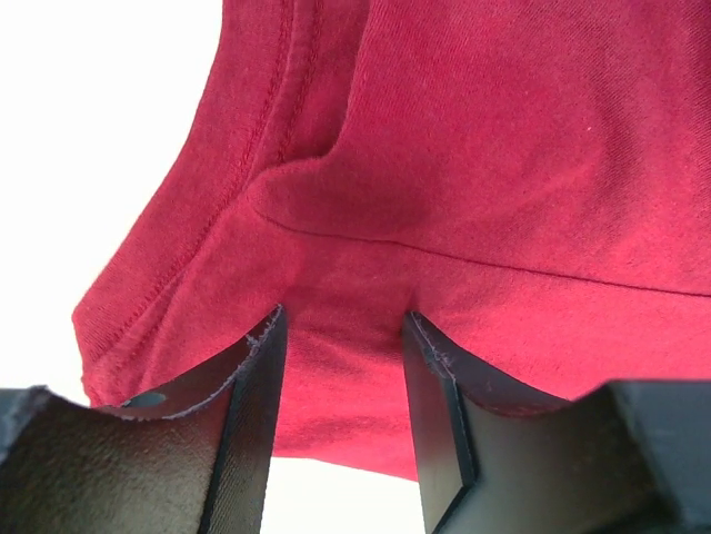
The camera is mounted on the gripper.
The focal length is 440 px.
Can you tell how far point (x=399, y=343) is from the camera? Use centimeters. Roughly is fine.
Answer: 15 centimeters.
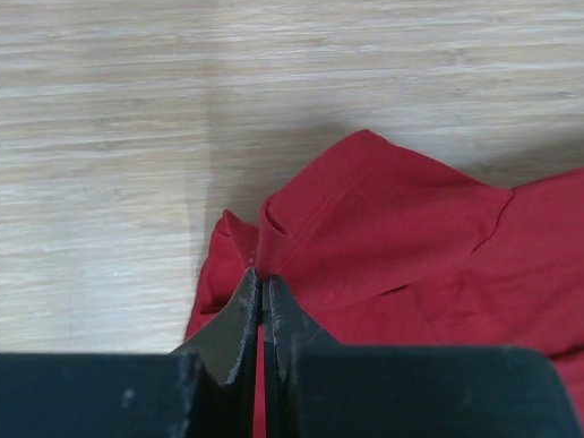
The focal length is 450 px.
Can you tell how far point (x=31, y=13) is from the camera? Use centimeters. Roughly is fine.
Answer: 28 centimeters.
